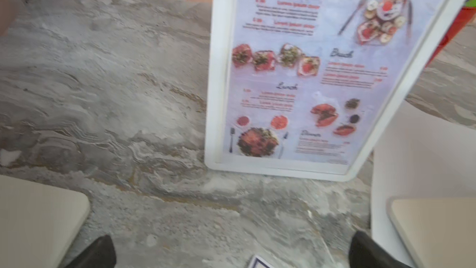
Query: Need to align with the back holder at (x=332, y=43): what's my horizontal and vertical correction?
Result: Right 0.074 meters / up 0.047 meters.
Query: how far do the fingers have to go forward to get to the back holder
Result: Approximately 0.115 meters.
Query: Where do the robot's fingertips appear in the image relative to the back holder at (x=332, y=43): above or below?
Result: Below.
